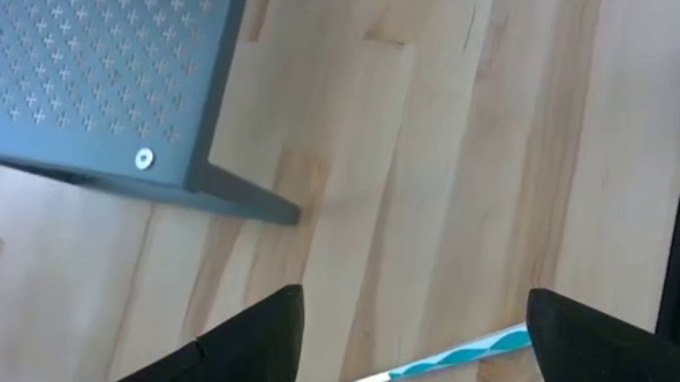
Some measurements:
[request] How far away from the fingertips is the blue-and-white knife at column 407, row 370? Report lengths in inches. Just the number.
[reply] 8
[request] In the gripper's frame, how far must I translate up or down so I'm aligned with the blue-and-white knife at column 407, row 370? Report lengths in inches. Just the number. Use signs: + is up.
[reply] -5
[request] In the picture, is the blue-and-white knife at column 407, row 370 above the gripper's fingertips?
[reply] no
